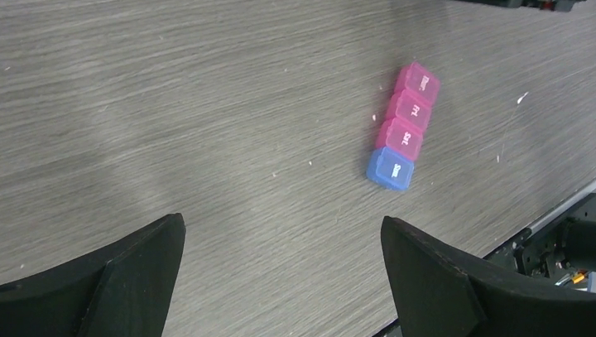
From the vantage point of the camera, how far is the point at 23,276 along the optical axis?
20.5 centimetres

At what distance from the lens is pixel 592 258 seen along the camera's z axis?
0.431 metres

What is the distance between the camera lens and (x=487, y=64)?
16.37 inches

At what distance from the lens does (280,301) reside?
285 mm

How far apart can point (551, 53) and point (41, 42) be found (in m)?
0.561

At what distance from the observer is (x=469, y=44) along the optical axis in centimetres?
40.1

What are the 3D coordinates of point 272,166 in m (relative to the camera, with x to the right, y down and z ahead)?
(-0.020, -0.002, 0.285)

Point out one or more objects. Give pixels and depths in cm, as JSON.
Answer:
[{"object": "pill-box strip", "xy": [402, 124], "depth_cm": 32.3}]

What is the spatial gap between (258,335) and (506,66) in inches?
16.02

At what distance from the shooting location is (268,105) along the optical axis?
28.5cm

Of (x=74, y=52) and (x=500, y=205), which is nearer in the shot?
(x=74, y=52)

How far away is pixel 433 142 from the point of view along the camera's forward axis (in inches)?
14.62

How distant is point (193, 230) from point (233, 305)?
0.066 m

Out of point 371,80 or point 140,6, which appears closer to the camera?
point 140,6

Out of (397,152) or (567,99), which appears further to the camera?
(567,99)

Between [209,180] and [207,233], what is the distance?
0.039 metres

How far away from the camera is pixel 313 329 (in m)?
0.299

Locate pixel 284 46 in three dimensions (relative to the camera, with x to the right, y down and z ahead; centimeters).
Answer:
(-1.1, -9.9, 29.3)
